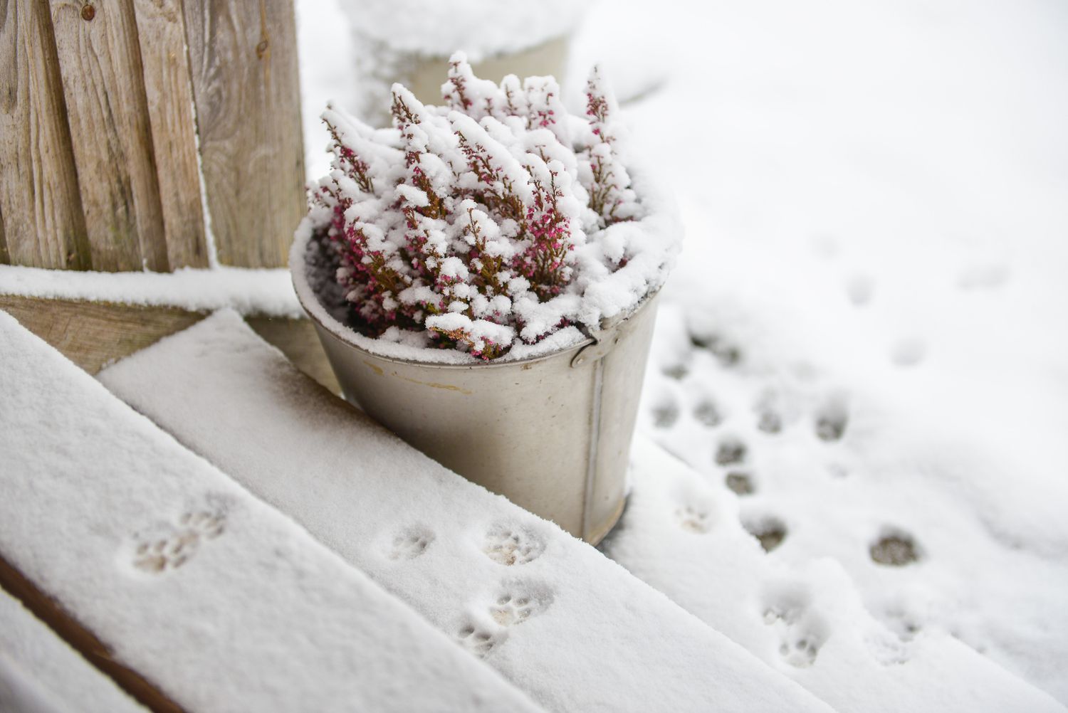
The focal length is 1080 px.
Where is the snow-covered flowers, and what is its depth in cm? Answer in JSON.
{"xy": [482, 213], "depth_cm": 67.0}
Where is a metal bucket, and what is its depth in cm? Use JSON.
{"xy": [515, 416], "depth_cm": 72.3}
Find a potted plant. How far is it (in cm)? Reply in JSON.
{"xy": [495, 284], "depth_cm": 68.7}
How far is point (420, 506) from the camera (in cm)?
70.3
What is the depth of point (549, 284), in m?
0.71
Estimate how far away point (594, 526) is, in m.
0.85
